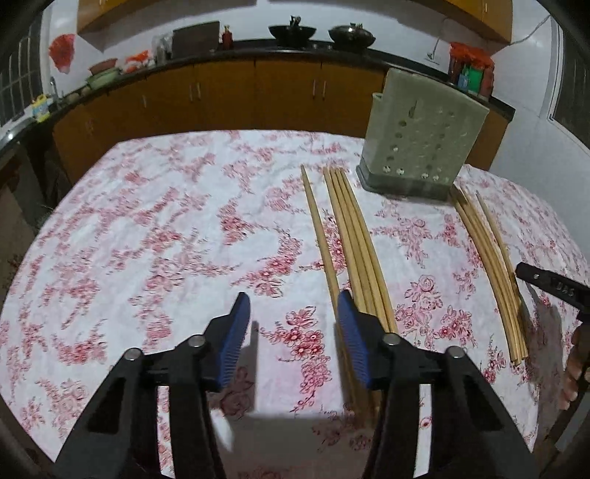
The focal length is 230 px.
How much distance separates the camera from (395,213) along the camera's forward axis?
231 millimetres

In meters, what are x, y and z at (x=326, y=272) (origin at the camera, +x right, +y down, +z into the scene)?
(0.025, 0.025, 0.173)

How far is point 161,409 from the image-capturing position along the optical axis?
9.4 centimetres

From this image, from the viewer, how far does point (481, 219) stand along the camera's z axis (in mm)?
232

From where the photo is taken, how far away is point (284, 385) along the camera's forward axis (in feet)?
0.38

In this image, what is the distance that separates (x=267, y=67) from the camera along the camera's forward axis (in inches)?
40.33

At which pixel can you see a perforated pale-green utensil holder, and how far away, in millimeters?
(420, 144), 204 millimeters

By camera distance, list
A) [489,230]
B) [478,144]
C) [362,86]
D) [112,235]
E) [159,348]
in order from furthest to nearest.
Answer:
[478,144], [362,86], [489,230], [112,235], [159,348]

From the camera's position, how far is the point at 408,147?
21.0 centimetres

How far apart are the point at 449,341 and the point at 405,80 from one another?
0.23 meters

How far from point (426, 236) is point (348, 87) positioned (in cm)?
127.4

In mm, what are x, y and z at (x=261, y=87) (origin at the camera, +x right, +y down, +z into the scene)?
(-191, -895, 1122)

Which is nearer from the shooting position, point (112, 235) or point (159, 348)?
point (159, 348)

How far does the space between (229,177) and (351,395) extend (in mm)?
248

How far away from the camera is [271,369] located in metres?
0.12

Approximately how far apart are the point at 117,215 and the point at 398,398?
28.9cm

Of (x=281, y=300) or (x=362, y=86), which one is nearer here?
(x=281, y=300)

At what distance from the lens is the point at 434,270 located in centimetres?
18.0
